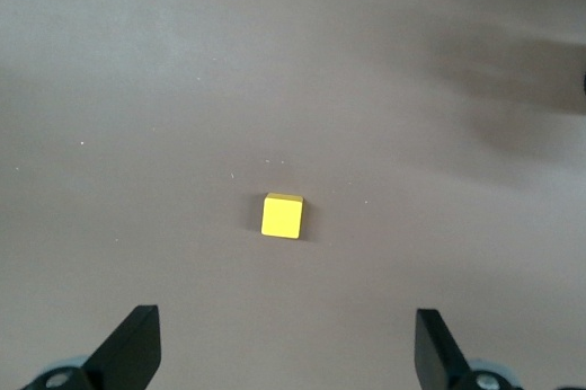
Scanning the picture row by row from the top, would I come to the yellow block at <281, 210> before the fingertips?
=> yes
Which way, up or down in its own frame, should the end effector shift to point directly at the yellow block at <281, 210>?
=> down
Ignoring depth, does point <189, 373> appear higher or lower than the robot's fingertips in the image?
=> lower
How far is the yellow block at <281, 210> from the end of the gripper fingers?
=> 41.4 cm
